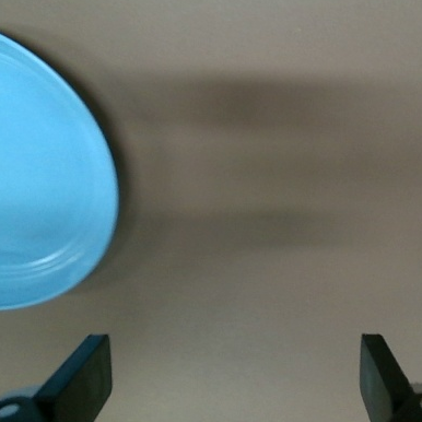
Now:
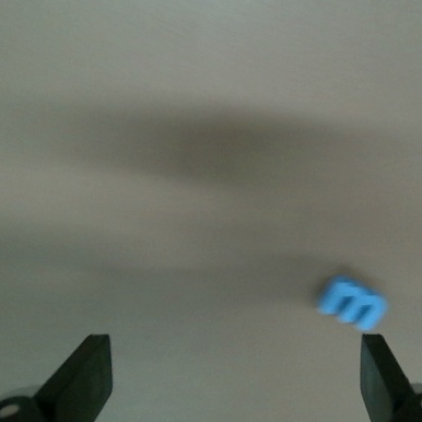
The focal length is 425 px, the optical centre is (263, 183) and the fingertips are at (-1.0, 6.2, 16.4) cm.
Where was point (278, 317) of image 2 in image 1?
[401, 289]
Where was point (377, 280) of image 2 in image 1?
out of view
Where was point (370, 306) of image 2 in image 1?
out of view
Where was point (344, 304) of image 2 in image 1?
out of view
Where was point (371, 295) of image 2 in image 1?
out of view
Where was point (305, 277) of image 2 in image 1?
[417, 256]
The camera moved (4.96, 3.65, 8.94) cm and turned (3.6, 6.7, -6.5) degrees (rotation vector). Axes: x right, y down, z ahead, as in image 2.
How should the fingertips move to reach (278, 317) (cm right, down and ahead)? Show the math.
In image 1: (401, 289)
Lens distortion: small
With the camera's turn undone = (401, 289) rotated by (-3.6, -6.7, 6.5) degrees = (336, 326)
Parallax in x = 336 − 278 = 58 px
Pixels from centre = 336 − 263 = 73 px
Depth = (focal length × move right − pixels from centre × move ahead) / parallax = (425 × 4.96 − 73 × 8.94) / 58 = (2108 − 652.62) / 58 = 1455.38 / 58 = 25.1 cm
Right of the camera = (x − centre x) × depth / focal length = (278 − 263) × 25.1 / 425 = 0.9 cm
Down from the camera = (y − centre y) × depth / focal length = (317 − 183) × 25.1 / 425 = 7.9 cm
Offset = (right, down, depth) − fingertips = (0.9, 7.9, 25.1) − (-1.0, 6.2, 16.4) = (1.9, 1.7, 8.7) cm
Would closing now pinch that exact spot? no
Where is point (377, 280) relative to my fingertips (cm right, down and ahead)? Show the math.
In image 1: out of view, so can't triangulate
Depth ≈ 25.2 cm
Right of the camera = (x − centre x) × depth / focal length = (377 − 263) × 25.2 / 425 = 6.8 cm
Down from the camera = (y − centre y) × depth / focal length = (280 − 183) × 25.2 / 425 = 5.8 cm
Offset = (right, down, depth) − fingertips = (6.8, 5.8, 25.2) − (-1.0, 6.2, 16.4) = (7.8, -0.4, 8.8) cm
Would closing now pinch that exact spot? no
